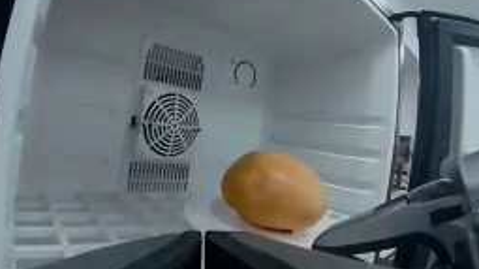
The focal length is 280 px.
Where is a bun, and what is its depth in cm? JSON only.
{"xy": [273, 190], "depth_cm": 23.4}
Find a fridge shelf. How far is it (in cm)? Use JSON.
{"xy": [77, 221], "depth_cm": 21.1}
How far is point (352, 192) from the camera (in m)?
0.323
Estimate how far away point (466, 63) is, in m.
0.264
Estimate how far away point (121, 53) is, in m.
0.320
